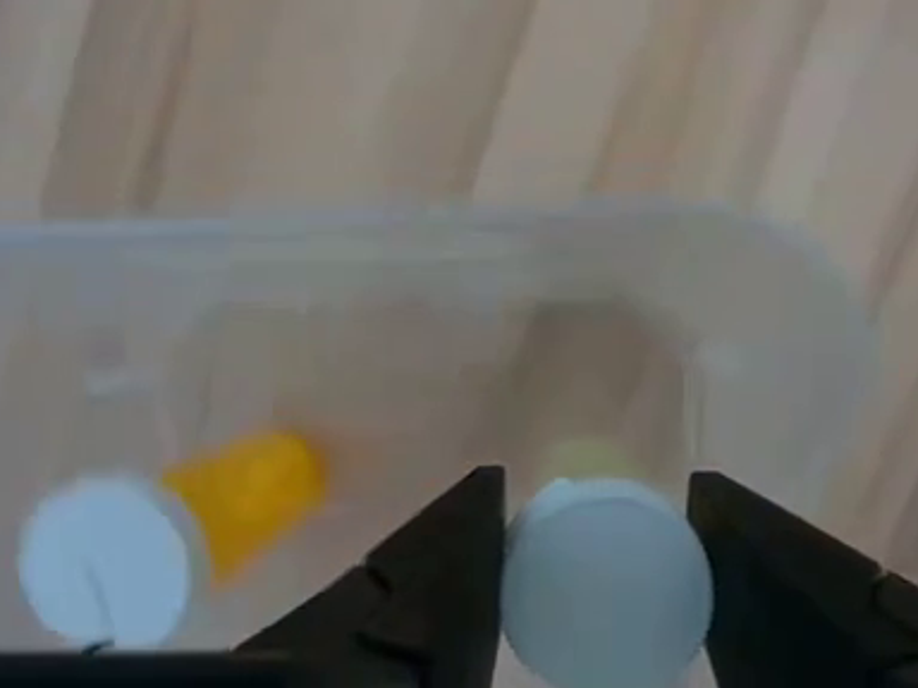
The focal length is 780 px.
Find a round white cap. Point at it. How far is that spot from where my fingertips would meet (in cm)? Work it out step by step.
Where the fingertips would meet: pixel (613, 515), depth ≈ 11.0 cm
Round white cap: pixel (101, 543), depth ≈ 11.0 cm
Forward = object depth - fingertip depth = 11.0 - 11.0 = 0.0 cm
Right of the fingertips ≈ -7.3 cm
Down from the fingertips ≈ 0.4 cm
Straight-line distance = √(forward² + right² + down²) = √(0.0² + (-7.3)² + 0.4²) = 7.3 cm
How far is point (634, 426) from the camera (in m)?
0.171
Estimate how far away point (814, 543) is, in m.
0.081
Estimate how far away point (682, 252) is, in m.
0.167
